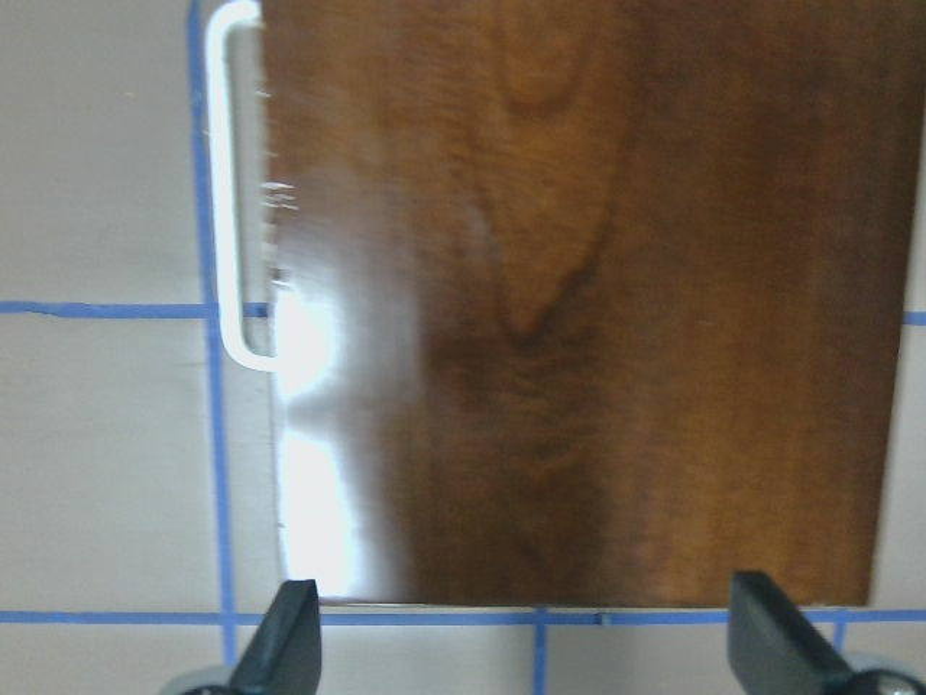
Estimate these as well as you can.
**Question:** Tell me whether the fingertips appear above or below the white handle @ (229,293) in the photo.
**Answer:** below

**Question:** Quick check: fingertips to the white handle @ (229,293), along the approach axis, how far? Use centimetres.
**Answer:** 21.2 cm

